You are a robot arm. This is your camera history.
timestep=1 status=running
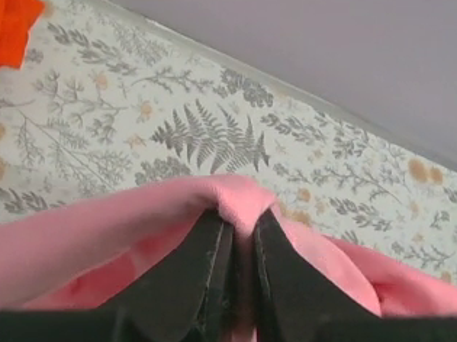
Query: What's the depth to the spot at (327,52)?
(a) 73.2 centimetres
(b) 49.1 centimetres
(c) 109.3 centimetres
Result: a
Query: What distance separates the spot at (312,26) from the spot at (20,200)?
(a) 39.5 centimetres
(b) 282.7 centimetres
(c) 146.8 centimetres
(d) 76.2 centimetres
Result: a
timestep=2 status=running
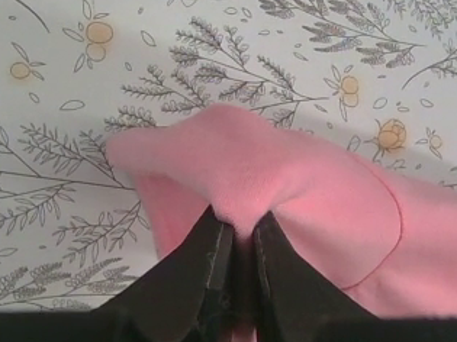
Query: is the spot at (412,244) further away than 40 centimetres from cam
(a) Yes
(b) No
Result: b
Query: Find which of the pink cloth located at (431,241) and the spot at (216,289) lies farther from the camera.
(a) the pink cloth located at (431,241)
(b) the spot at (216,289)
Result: a
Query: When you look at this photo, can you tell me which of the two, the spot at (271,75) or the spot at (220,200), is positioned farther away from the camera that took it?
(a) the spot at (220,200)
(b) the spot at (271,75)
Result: b
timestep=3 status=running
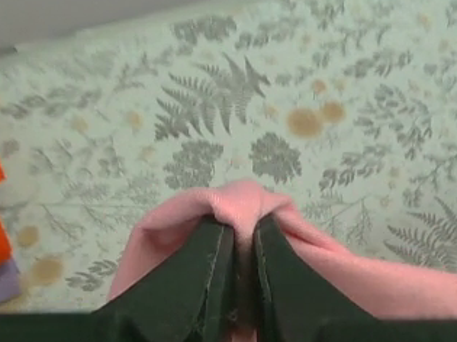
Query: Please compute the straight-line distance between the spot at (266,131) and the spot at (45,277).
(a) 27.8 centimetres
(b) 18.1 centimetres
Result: a
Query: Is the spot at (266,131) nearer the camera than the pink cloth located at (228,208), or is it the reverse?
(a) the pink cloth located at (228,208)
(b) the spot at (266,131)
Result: a
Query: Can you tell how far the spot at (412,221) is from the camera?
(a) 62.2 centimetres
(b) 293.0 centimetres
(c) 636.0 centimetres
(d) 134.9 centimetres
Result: a
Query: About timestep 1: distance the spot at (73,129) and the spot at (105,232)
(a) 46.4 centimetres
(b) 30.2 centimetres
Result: a
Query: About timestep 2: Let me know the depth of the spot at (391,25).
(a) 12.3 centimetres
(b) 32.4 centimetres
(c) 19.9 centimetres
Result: b
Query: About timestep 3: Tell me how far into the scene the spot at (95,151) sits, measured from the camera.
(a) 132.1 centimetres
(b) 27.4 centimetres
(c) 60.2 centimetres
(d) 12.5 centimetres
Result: c
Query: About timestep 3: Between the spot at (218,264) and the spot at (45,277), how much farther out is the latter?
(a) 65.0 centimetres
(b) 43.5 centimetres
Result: b
